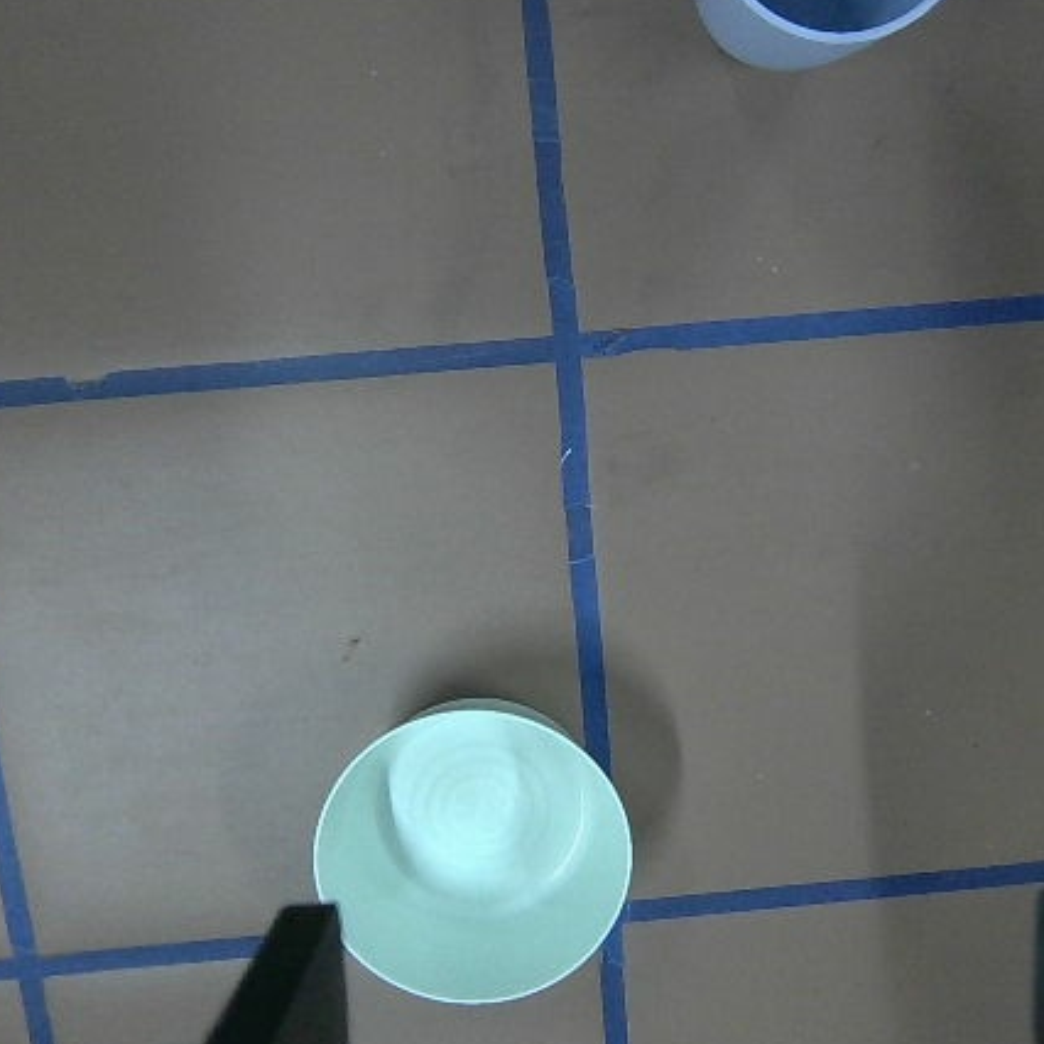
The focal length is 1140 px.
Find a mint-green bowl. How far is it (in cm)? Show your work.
Pixel: (471, 836)
Edges: (404, 723), (543, 988)
Apparent size = √((543 − 404)² + (988 − 723)²) = 299 px
True size ≈ 11.6 cm
Depth = focal length × true size ÷ apparent size = 1140 × 11.6 ÷ 299 = 44.2 cm
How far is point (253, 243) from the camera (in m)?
0.423
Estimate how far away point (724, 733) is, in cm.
46.8
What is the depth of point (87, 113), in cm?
41.1
